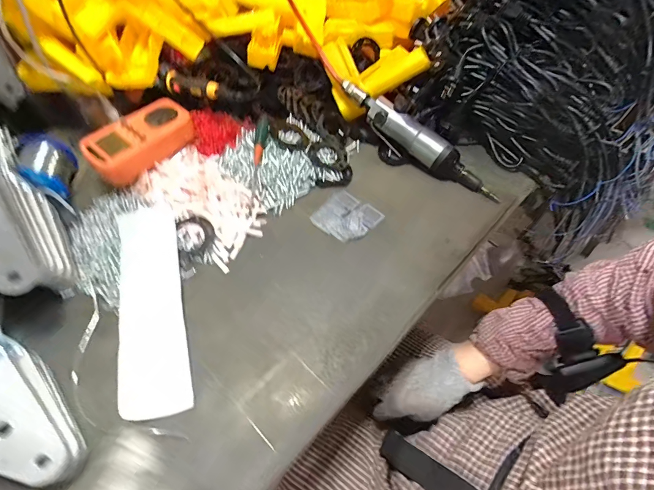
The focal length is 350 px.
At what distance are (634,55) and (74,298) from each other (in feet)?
2.48

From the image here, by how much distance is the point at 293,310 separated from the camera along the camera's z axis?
1.232 feet

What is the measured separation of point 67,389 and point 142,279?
0.12 m

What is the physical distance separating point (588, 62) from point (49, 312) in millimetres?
738

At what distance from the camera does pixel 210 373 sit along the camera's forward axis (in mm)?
333

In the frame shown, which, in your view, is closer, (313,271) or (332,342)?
(332,342)

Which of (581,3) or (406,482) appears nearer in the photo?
(406,482)

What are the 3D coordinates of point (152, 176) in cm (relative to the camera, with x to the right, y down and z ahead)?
(-21.7, -8.5, 43.7)

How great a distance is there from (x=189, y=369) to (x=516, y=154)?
493 millimetres

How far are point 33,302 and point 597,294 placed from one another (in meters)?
0.59

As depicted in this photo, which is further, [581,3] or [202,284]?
[581,3]

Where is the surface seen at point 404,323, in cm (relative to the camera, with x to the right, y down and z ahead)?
(8.0, 8.1, 36.5)

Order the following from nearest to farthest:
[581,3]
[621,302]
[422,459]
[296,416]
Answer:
[296,416] < [621,302] < [422,459] < [581,3]

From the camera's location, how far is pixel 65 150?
448 mm

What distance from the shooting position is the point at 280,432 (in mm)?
308

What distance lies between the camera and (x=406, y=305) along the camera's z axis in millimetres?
379

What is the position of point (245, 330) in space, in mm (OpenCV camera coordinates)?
(-84, 87, 360)

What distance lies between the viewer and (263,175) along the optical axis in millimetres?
460

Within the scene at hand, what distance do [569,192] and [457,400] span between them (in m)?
0.32

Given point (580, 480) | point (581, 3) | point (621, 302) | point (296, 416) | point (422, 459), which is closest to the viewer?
point (580, 480)

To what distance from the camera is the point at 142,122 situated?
44.1 centimetres

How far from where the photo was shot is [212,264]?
1.323 ft

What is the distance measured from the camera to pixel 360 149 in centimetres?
51.2
